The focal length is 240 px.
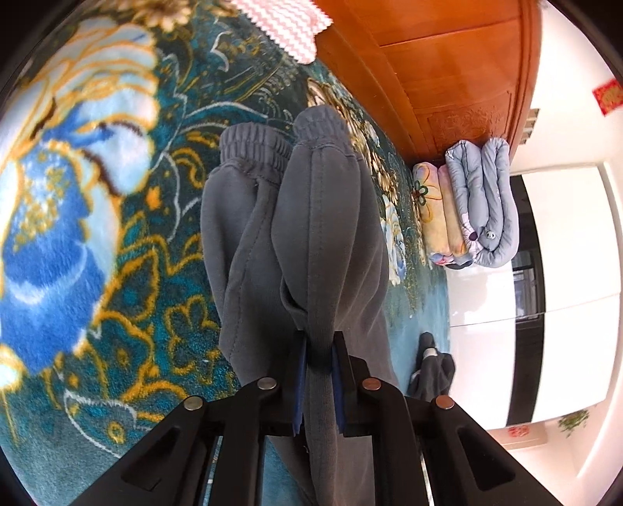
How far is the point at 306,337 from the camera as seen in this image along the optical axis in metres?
0.114

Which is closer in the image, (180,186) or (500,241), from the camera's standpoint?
(180,186)

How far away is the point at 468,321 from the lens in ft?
5.042

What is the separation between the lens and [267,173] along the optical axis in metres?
0.143

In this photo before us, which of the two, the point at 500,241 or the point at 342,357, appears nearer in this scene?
the point at 342,357

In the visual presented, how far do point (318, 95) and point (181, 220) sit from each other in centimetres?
30.1

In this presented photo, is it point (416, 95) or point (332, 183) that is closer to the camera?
point (332, 183)

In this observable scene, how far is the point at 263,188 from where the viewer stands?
13.7 cm

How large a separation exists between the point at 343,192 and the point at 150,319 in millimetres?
120

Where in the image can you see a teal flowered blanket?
(78, 217)

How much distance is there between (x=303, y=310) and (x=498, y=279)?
1863 mm

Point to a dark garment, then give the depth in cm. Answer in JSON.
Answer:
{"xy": [432, 369], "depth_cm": 47.4}

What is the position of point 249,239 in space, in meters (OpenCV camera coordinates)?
(-0.037, -0.019, 0.131)

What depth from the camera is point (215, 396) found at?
10.9cm

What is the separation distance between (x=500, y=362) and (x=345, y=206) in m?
2.051

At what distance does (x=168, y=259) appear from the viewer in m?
0.102

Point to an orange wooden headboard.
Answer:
[447, 70]

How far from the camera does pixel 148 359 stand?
0.272 ft

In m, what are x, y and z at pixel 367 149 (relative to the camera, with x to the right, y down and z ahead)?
(0.105, -0.249, 0.428)

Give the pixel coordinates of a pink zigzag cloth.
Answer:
[284,23]

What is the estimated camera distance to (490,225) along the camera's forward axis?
63.8cm
